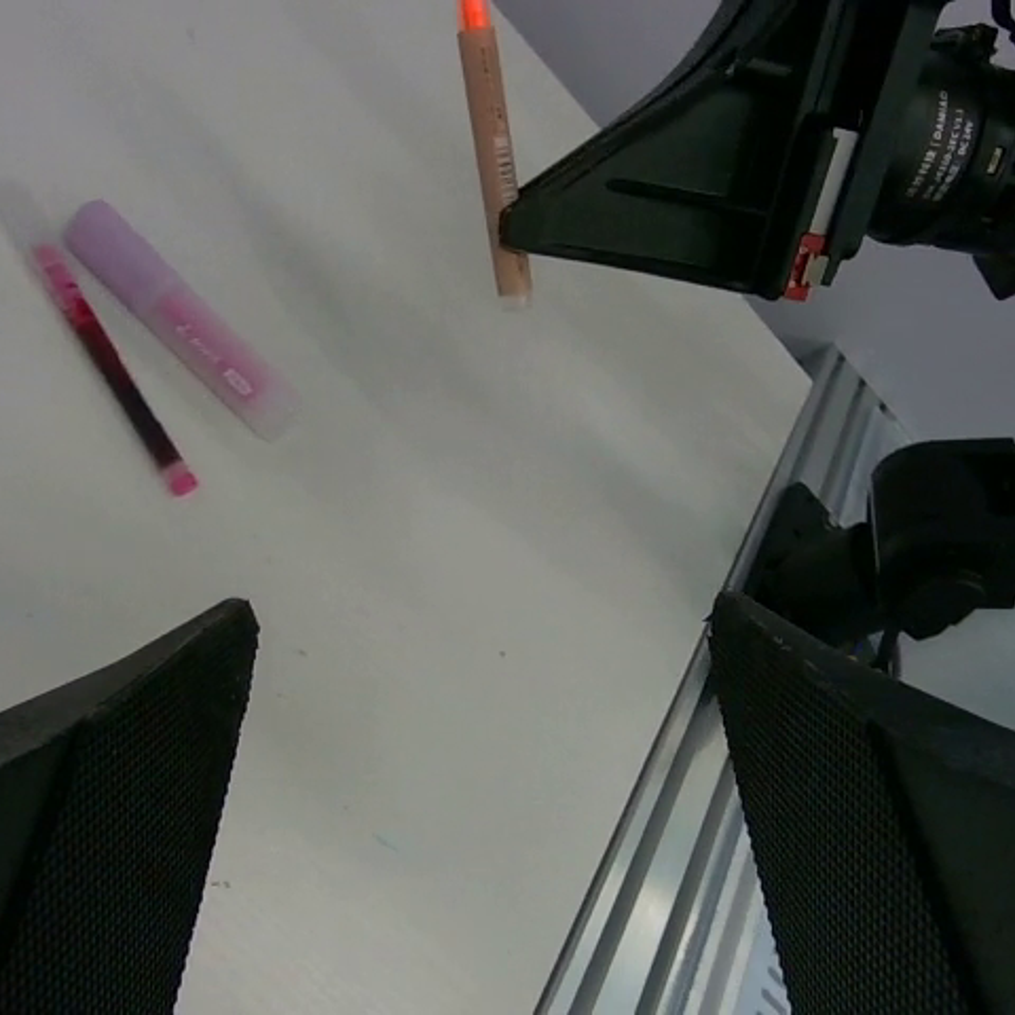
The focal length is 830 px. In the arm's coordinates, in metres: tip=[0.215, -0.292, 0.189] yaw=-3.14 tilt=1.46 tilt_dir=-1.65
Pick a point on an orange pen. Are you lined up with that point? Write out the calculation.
Orange pen: at (485, 94)
Spot straight below the gripper: (186, 801)
Offset right in the image ≈ 0.000 m
Offset up in the image ≈ 0.156 m
Image right, in the arm's axes = (cos(yaw), sin(yaw)) = (cos(-3.14), sin(-3.14)) = (-1.000, -0.002)
Image up, in the arm's axes = (-sin(yaw), cos(yaw)) = (0.002, -1.000)
Move = offset right · image right + offset up · image up = 0.000 · (-1.000, -0.002) + 0.156 · (0.002, -1.000) = (0.000, -0.156) m
New position = tip + move = (0.215, -0.292) + (0.000, -0.156) = (0.215, -0.448) m
Length of the move = √(0.000² + (-0.156)²) = 0.156 m
Lined up (within 0.02 m)? 0.156 ≥ 0.02, so no
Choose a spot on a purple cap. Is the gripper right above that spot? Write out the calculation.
Purple cap: at (108, 248)
Spot straight below the gripper: (186, 801)
Offset right in the image ≈ -0.076 m
Offset up in the image ≈ 0.199 m
Image right, in the arm's axes = (cos(yaw), sin(yaw)) = (cos(-3.14), sin(-3.14)) = (-1.000, -0.002)
Image up, in the arm's axes = (-sin(yaw), cos(yaw)) = (0.002, -1.000)
Move = offset right · image right + offset up · image up = -0.076 · (-1.000, -0.002) + 0.199 · (0.002, -1.000) = (0.076, -0.199) m
New position = tip + move = (0.215, -0.292) + (0.076, -0.199) = (0.291, -0.491) m
Length of the move = √(0.076² + (-0.199)²) = 0.213 m
Lined up (within 0.02 m)? 0.213 ≥ 0.02, so no
